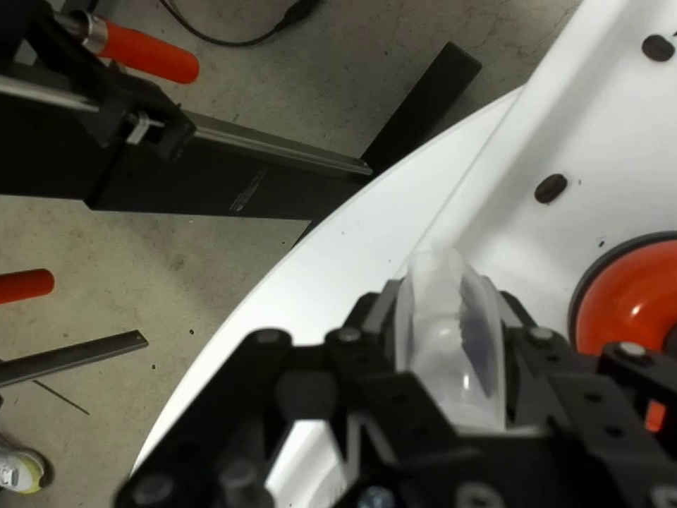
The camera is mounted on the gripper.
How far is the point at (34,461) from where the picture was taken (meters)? 1.308 m
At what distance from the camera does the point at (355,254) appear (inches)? 9.1 in
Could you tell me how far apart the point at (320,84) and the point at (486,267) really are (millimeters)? 852 mm
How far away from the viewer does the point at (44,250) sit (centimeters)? 128.9 cm
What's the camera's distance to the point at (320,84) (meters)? 0.987 m
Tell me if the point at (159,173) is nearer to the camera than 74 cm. yep
